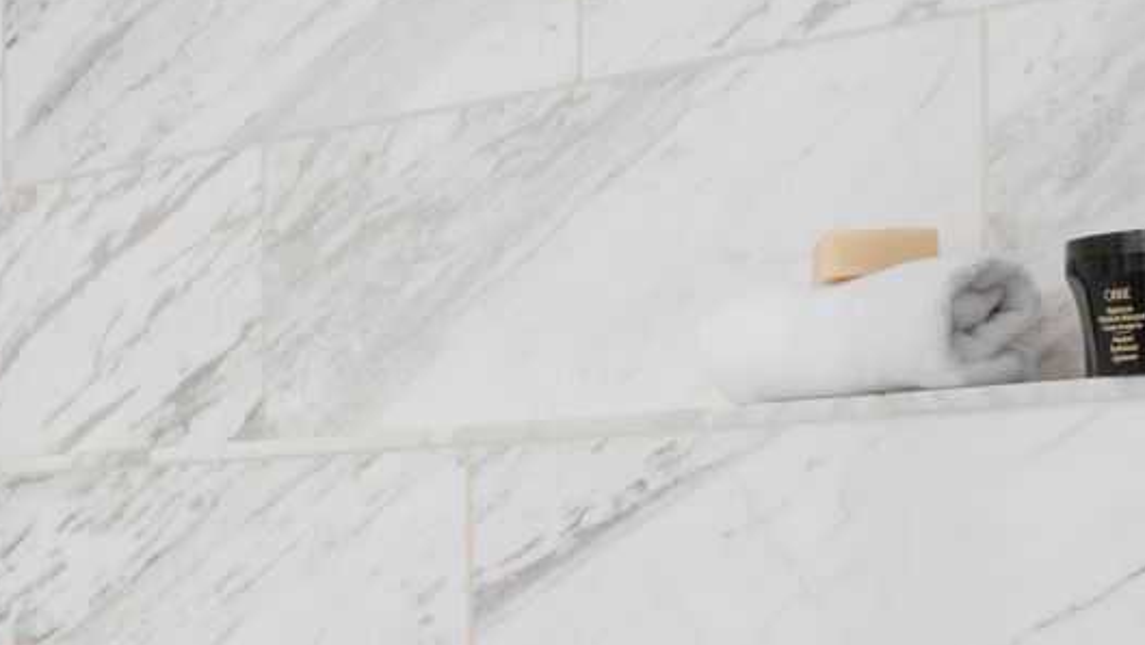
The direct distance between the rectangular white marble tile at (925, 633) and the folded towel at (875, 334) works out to 0.11 metres.
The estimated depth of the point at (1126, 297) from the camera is 1.35 metres.
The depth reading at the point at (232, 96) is 1.77 metres.
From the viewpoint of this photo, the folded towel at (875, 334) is 1.40 metres away.
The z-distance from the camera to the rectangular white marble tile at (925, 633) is 1.39 metres.
